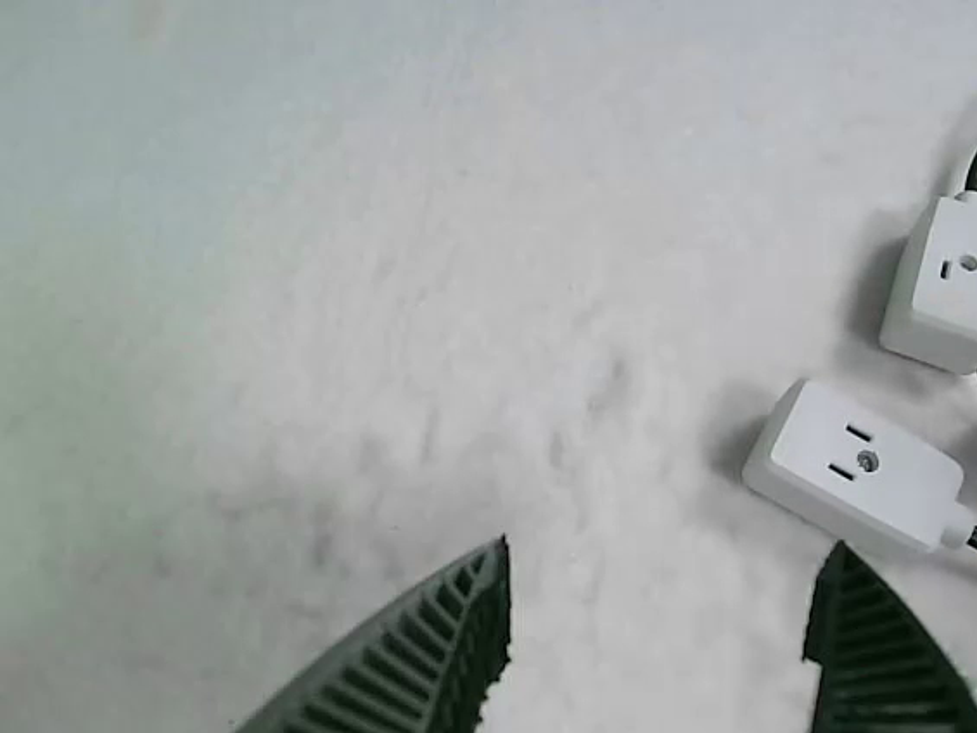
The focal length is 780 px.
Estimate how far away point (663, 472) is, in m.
0.219
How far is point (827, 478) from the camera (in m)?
0.198
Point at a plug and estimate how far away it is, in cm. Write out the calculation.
Pixel: (832, 462)
Endpoints: (766, 424), (968, 539)
Size in the image = sqrt((968 - 766)^2 + (539 - 424)^2) = 232 px
Real size: about 5.9 cm
Depth = focal length * real size / size in the image = 780 * 5.9 / 232 = 19.8 cm
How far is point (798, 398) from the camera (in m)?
0.206
